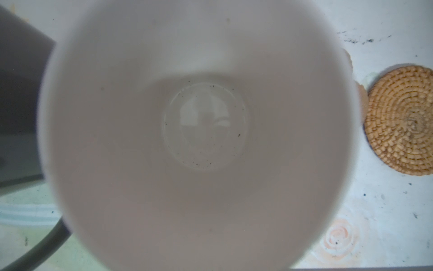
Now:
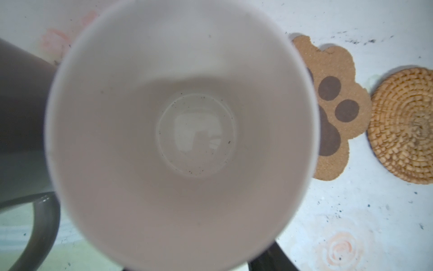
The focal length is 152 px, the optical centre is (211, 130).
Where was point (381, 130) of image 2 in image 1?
[377, 124]
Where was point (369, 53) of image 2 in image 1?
[367, 52]
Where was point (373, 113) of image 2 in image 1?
[370, 108]
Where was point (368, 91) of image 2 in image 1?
[365, 87]
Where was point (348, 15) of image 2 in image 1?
[348, 16]
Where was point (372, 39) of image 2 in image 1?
[370, 39]
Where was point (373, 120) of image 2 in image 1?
[369, 114]
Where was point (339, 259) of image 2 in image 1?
[336, 243]
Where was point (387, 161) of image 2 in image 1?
[382, 153]
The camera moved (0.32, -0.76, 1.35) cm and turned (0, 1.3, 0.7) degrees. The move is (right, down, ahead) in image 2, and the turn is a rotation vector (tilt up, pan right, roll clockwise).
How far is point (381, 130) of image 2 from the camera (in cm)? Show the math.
Match in image 1: (377, 124)
Lens distortion: small
Corrected for the turn = (377, 124) rotated by (0, -1.3, -0.7) degrees = (370, 122)
Shift in x = 370 - 381 = -11 px
Pixels from centre = 370 - 211 = 159 px
Depth = (focal length * move right - pixels from centre * move ahead) / shift = (152 * 0.32 - 159 * 1.35) / (-11) = (48.64 - 214.65) / (-11) = -166.01 / (-11) = 15.1 cm
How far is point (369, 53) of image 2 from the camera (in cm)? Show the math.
Match in image 1: (367, 52)
Lens distortion: small, but non-square pixels can throw off triangulation
Depth by eye ~ 15.5 cm
